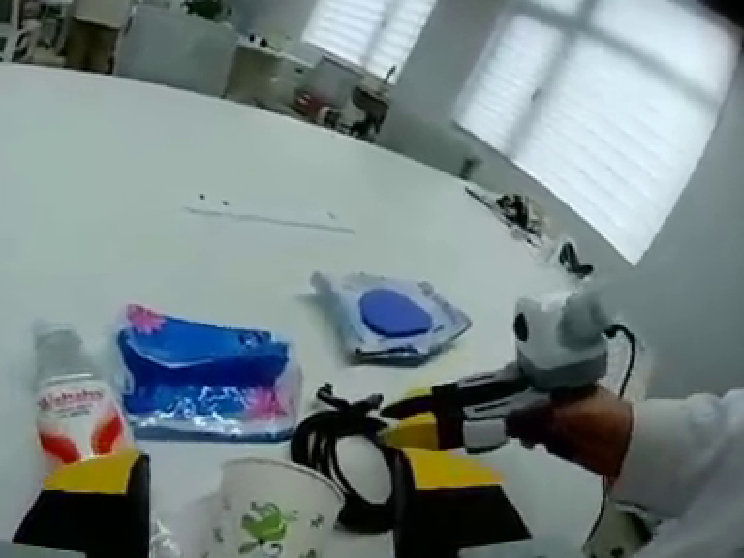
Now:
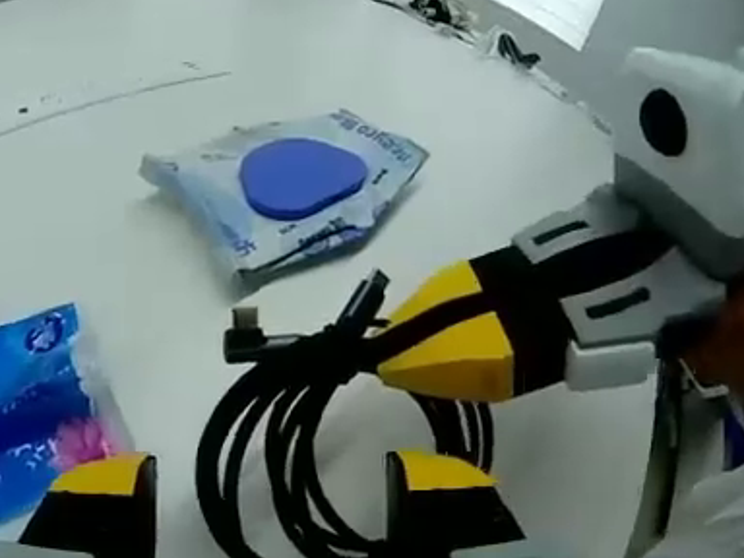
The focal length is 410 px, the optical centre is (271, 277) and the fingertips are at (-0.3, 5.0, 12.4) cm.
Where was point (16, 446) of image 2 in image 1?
[228, 386]
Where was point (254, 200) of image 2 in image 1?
[366, 318]
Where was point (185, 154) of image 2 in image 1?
[333, 278]
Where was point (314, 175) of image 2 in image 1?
[400, 315]
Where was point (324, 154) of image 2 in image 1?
[407, 305]
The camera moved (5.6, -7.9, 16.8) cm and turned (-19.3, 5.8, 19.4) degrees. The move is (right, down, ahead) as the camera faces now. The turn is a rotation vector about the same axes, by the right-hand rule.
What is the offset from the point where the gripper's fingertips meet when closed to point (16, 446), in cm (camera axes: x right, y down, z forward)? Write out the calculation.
Same point in image 1: (228, 386)
Lens distortion: too large to triangulate
Depth by eye ≈ 13.4 cm
Right of the camera ≈ -10.5 cm
Down from the camera ≈ 7.0 cm
From the fingertips = (right, down, depth) − fingertips = (-10.5, 7.0, 13.4) − (-0.3, 5.0, 12.4) = (-10.2, 2.0, 1.0) cm
Would the fingertips close on that exact spot? no
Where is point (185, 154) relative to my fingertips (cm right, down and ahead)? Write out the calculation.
Same point in image 1: (333, 278)
Lens distortion: too large to triangulate
Depth by eye ≈ 27.1 cm
Right of the camera ≈ -6.0 cm
Down from the camera ≈ -8.6 cm
From the fingertips = (right, down, depth) − fingertips = (-6.0, -8.6, 27.1) − (-0.3, 5.0, 12.4) = (-5.7, -13.6, 14.7) cm
Would the fingertips close on that exact spot? no
